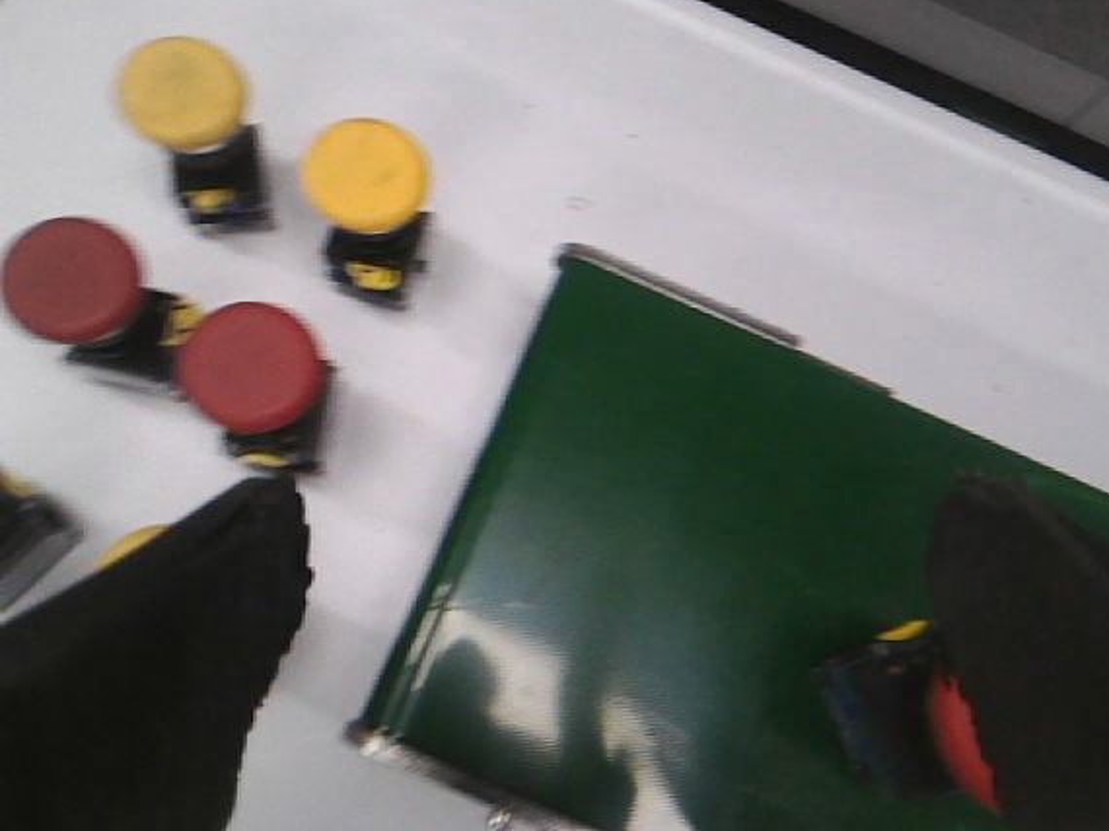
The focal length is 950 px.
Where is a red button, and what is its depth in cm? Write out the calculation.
Pixel: (71, 271)
Edge pixels: (71, 218), (71, 341)
Span in pixels = 341 − 218 = 123 px
True span ≈ 3.5 cm
Distance = focal length × true span ÷ span in pixels = 950 × 3.5 ÷ 123 = 27.0 cm
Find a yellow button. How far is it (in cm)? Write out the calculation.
Pixel: (183, 90)
Edge pixels: (182, 37), (182, 150)
Span in pixels = 150 − 37 = 113 px
True span ≈ 3.5 cm
Distance = focal length × true span ÷ span in pixels = 950 × 3.5 ÷ 113 = 29.4 cm
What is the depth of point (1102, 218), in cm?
41.6
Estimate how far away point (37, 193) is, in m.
0.343
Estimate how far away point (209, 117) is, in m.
0.285
